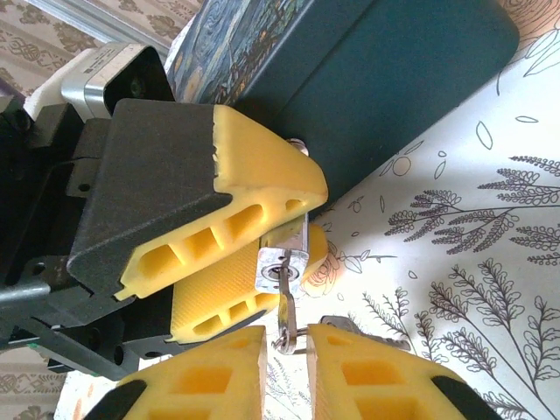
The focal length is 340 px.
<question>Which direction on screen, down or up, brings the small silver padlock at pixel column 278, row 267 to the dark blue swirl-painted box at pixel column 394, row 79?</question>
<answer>up</answer>
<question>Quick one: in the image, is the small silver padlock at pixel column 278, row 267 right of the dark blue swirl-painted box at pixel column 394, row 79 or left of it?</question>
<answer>left</answer>
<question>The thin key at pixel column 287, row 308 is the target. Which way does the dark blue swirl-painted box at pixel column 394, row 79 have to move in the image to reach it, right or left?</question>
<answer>left</answer>
